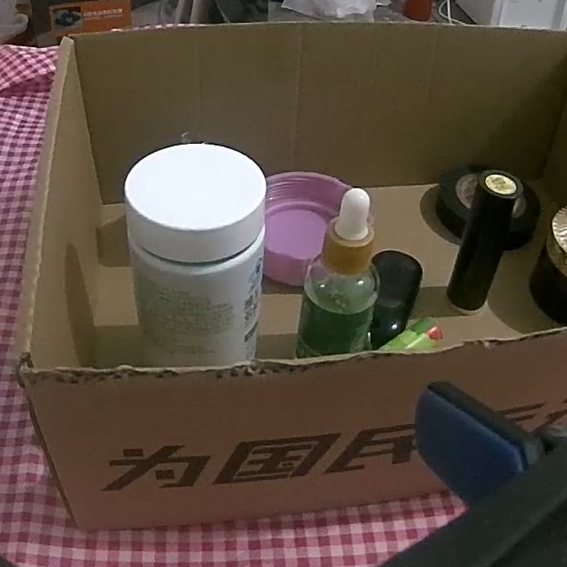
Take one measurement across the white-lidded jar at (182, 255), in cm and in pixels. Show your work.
Actual size ≈ 5.0 cm
Edges: (130, 255), (262, 255)
Size in pixels = 262 - 130 = 132 px
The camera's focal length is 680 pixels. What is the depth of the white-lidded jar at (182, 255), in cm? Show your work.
Depth = focal length · actual size / size in pixels = 680 · 5.0 / 132 = 25.8 cm
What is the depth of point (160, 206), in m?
0.25
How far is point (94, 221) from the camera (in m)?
0.37
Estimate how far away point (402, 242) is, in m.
0.39
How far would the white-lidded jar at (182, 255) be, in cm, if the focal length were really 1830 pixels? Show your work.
Depth = focal length · actual size / size in pixels = 1830 · 5.0 / 132 = 69.3 cm
